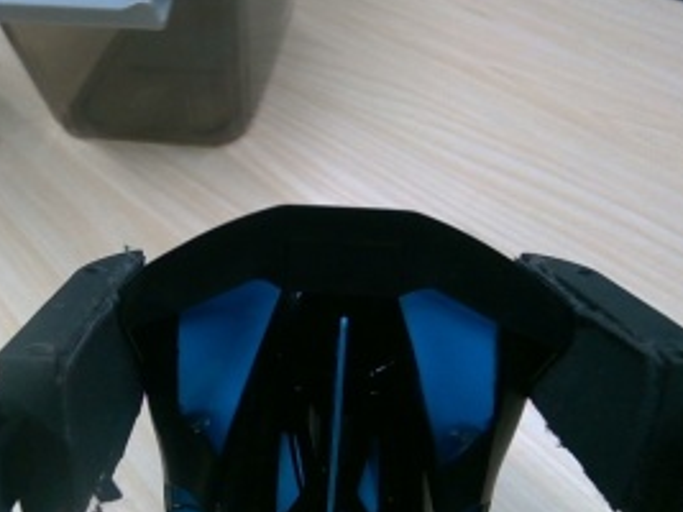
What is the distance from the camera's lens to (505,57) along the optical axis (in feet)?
1.290

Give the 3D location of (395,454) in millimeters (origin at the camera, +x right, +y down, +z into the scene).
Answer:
(8, 29, 82)

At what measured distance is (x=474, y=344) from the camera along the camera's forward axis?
0.261 ft

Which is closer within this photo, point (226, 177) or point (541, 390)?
point (541, 390)

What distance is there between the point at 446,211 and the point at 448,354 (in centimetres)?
22.8

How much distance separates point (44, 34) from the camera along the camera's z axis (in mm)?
266

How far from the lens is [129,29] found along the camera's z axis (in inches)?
10.42

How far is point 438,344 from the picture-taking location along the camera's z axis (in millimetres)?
79

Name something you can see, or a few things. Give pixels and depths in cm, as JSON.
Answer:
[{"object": "box", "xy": [162, 47], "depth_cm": 27.2}]

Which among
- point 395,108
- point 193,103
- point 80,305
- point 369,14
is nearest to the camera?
point 80,305

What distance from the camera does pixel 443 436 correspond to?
8.1 cm

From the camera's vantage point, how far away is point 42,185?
11.91 inches

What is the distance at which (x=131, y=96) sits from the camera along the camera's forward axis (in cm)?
29.8

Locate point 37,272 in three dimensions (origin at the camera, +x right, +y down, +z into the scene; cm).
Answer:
(-15.3, 0.8, 26.4)

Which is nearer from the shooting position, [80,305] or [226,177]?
[80,305]

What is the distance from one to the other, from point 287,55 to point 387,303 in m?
0.347

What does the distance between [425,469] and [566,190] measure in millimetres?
264

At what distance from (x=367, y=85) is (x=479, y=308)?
0.314m
